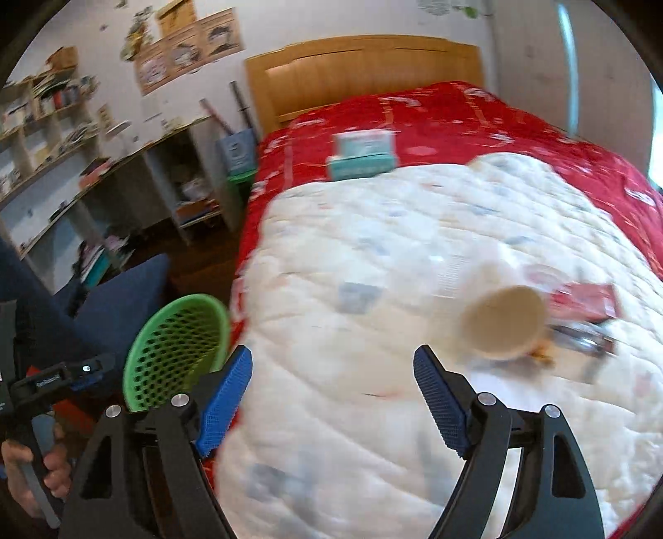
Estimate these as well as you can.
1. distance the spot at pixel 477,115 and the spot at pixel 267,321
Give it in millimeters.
1509 mm.
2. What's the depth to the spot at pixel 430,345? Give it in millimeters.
210 mm.
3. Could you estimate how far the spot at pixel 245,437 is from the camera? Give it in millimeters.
182 mm.
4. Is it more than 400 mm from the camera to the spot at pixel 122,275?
Yep.
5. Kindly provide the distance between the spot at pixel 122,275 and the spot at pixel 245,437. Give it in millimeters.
770 mm.
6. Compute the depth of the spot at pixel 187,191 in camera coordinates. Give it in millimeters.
1388 mm.
